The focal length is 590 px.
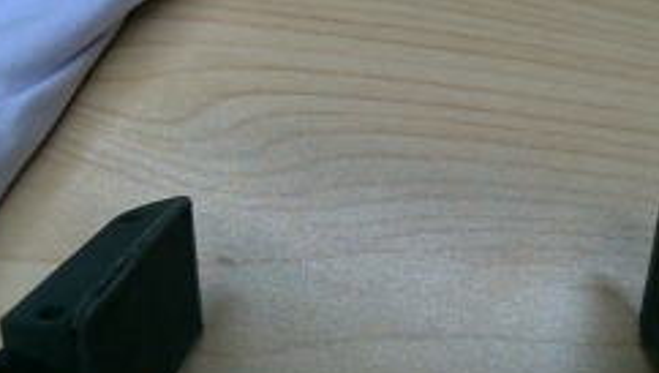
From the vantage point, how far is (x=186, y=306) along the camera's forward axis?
8.9 centimetres

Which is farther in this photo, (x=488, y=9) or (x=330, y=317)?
(x=488, y=9)

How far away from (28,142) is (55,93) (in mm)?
11

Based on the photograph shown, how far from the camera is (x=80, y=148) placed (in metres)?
0.122

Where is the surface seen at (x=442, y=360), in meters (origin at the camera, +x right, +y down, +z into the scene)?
(0.019, 0.029, 0.098)

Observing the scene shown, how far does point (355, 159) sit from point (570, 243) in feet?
0.144

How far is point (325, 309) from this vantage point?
0.338ft

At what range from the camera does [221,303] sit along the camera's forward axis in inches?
4.11

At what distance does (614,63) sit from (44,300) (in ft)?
0.388

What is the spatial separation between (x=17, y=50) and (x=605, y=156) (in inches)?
4.58

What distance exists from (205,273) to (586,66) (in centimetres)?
9.1

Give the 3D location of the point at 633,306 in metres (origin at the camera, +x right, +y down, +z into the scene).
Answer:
(0.054, 0.021, 0.100)

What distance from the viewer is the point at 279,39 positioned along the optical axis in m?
0.134

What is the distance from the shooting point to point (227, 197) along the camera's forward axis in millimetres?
115

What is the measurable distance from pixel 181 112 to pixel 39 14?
3.2 cm

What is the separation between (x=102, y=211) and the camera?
0.115m

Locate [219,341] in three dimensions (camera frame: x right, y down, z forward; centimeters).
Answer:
(-1.9, 2.6, 10.1)

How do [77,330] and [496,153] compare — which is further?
[496,153]

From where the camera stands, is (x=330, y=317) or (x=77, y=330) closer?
(x=77, y=330)

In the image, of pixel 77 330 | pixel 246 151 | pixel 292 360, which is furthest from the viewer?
pixel 246 151

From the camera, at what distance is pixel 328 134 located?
0.121 metres

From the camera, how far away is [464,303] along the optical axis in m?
0.102

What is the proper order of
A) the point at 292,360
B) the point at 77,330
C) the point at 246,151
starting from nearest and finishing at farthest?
the point at 77,330 → the point at 292,360 → the point at 246,151
